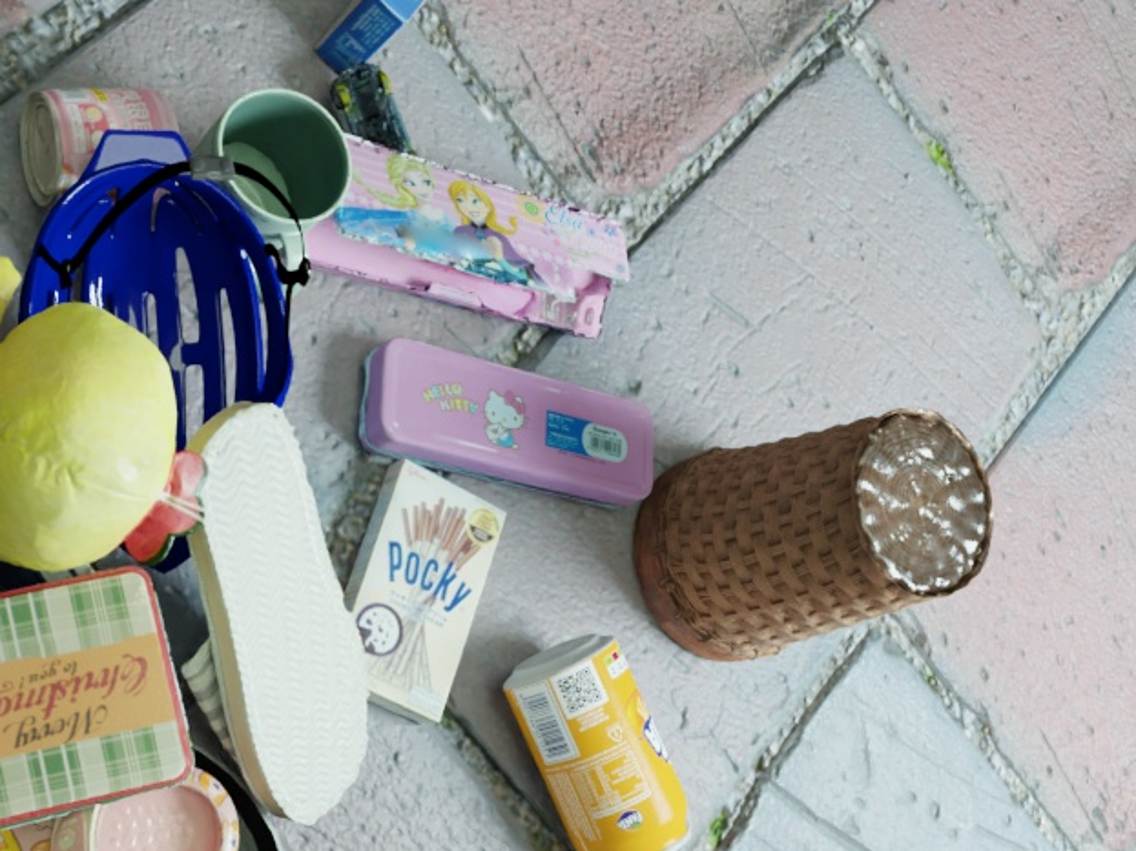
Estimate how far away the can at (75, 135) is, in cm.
97.6
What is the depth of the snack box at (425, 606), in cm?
105.6
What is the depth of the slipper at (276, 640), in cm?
92.8
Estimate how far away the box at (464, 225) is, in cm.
107.6
